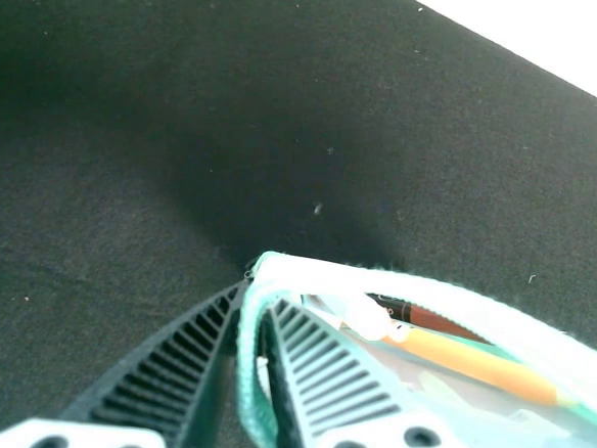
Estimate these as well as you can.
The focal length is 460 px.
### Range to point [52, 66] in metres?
0.209 m.

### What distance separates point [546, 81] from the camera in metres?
0.253 m.

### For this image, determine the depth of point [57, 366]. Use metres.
0.215 m.

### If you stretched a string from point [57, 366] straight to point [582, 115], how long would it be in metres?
0.298 m.

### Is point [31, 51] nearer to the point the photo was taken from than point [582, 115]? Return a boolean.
True

